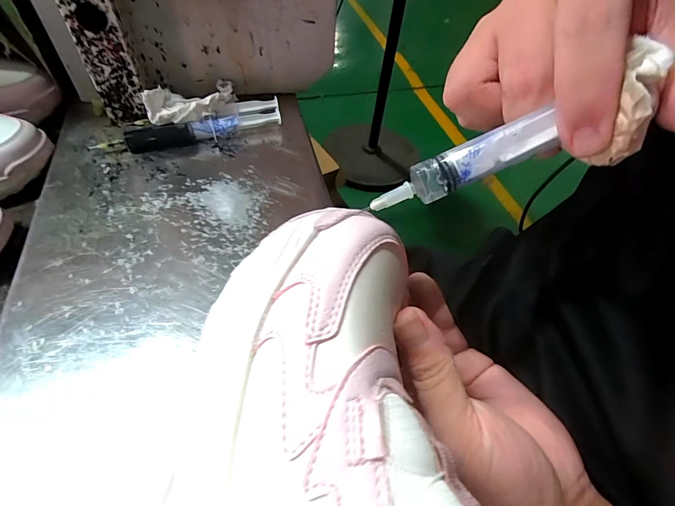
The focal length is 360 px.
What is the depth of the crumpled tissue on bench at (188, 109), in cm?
35.6
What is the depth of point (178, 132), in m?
0.345
